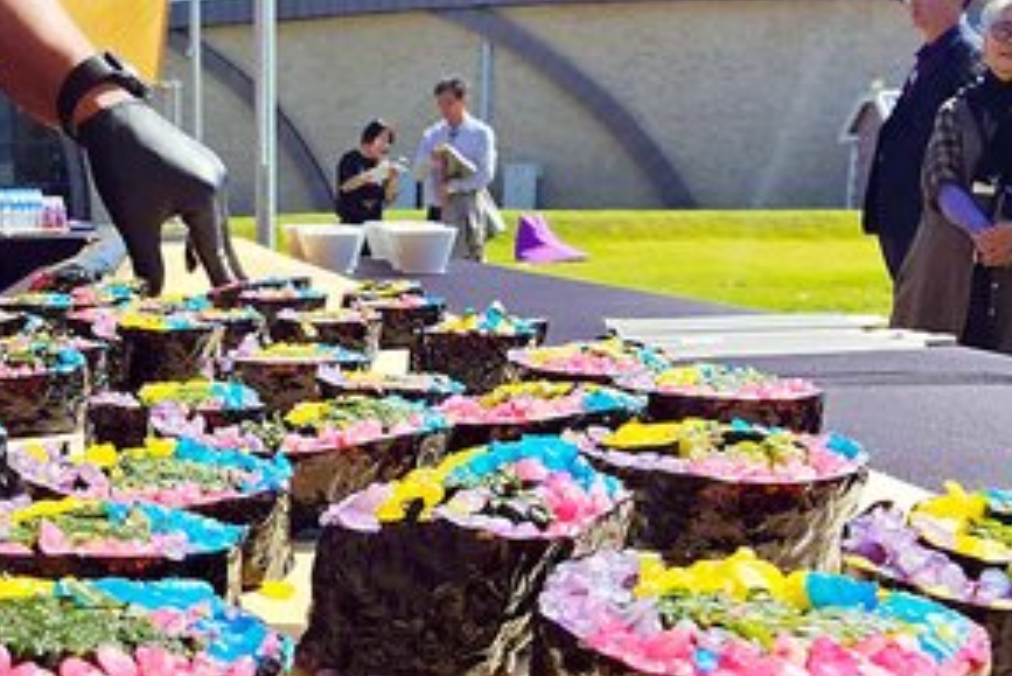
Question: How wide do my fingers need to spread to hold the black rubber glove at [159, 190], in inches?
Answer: 3.8 in

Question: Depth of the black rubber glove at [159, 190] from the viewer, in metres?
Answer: 1.740 m

